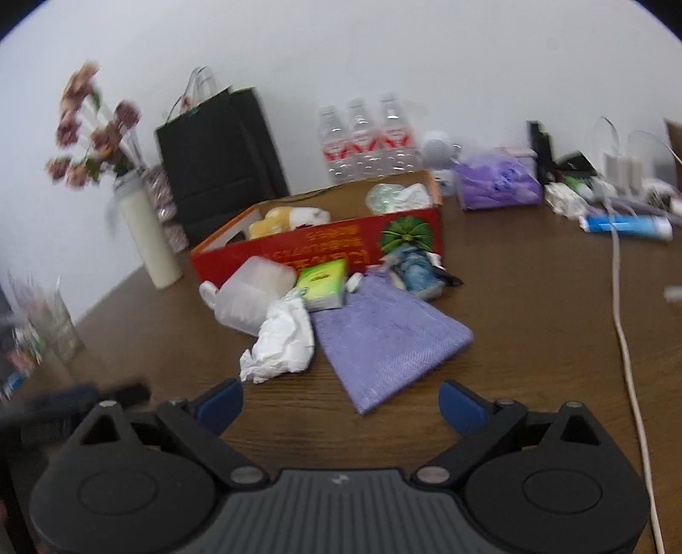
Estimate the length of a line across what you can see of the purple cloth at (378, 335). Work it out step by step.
Actual size ~ 8.9 cm
Endpoints: (333, 367), (427, 303)
Size in pixels = sqrt((427 - 333)**2 + (367 - 303)**2) = 114 px
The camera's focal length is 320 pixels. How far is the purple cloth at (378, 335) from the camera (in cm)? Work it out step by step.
Depth = focal length * actual size / size in pixels = 320 * 8.9 / 114 = 25.0 cm
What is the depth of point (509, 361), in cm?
20.3
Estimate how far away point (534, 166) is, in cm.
48.9
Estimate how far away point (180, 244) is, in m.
0.74
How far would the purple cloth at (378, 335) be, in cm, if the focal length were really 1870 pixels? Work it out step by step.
Depth = focal length * actual size / size in pixels = 1870 * 8.9 / 114 = 146.0 cm
